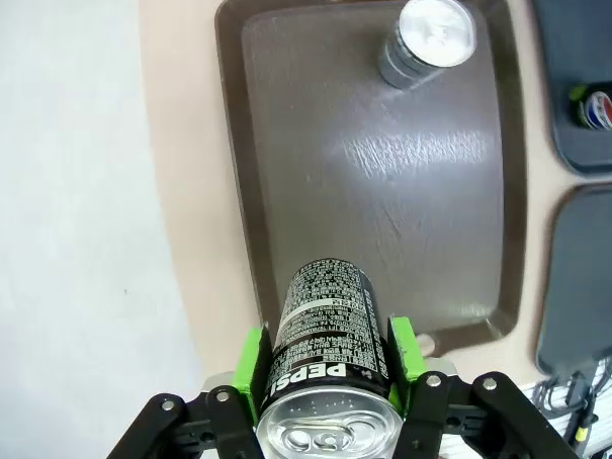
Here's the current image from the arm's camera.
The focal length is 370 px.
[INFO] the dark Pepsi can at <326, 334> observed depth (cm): 11.8
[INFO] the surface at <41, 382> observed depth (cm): 45.8
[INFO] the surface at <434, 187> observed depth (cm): 34.5
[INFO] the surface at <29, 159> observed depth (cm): 35.6
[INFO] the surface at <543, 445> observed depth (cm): 6.3
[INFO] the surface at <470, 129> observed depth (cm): 32.9
